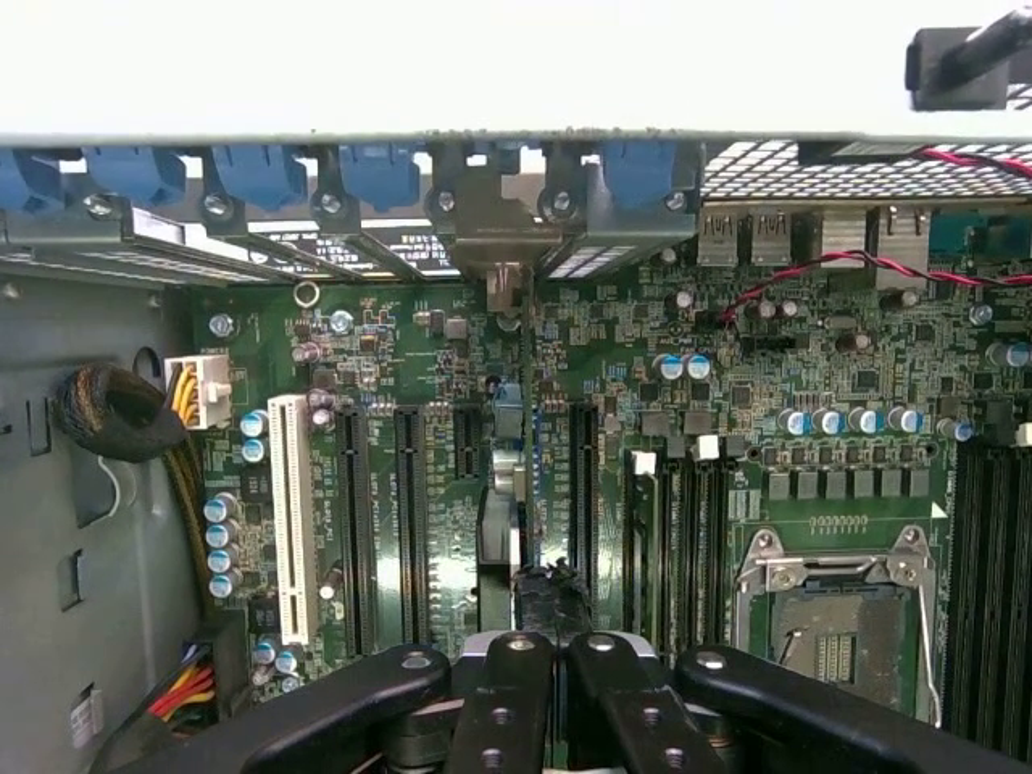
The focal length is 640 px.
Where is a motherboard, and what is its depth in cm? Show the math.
Pixel: (689, 439)
Opposite edges: (204, 455), (957, 482)
Apparent span = √((957 − 204)² + (482 − 455)²) = 753 px
Real span ≈ 27.4 cm
Distance from the camera = focal length × real span / apparent span = 640 × 27.4 / 753 = 23.3 cm
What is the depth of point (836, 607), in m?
0.235
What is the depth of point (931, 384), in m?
0.229
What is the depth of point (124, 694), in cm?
18.8
